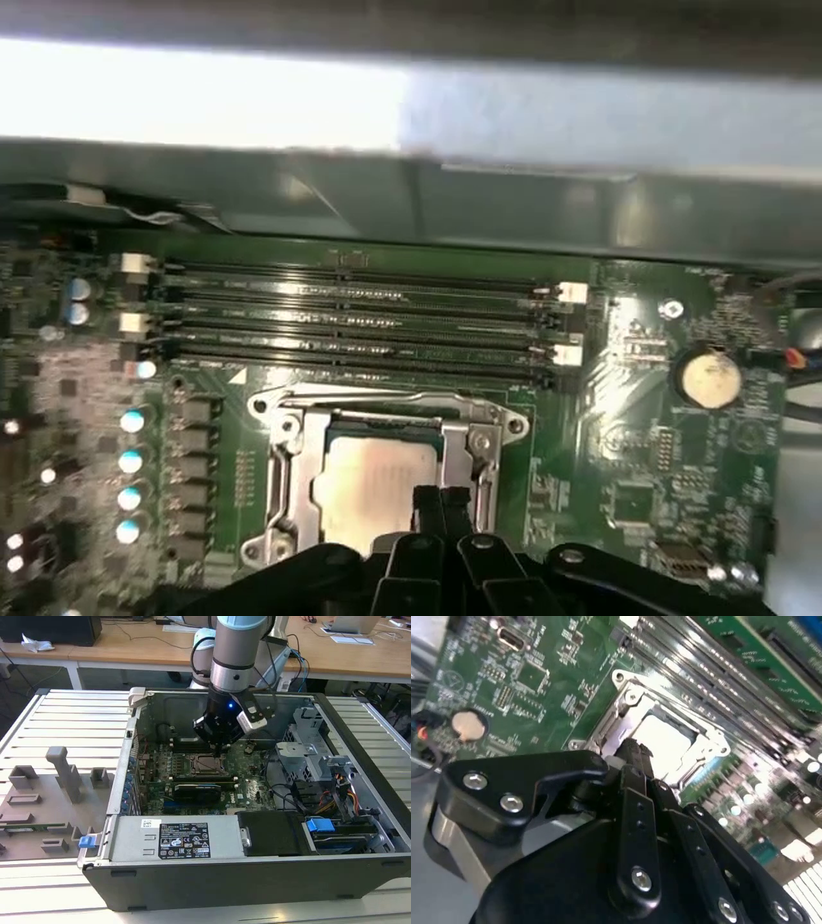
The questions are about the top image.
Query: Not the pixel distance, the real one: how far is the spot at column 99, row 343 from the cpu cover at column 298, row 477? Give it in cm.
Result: It comes to 9.1 cm.
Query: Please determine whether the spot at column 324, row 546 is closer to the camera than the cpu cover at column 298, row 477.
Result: Yes.
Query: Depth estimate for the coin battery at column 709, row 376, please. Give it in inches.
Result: Roughly 7.0 in from the viewpoint.
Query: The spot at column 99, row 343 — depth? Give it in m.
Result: About 0.190 m from the camera.
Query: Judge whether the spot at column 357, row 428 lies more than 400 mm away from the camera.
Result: No.
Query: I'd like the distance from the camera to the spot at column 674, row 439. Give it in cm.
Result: 18.4 cm.
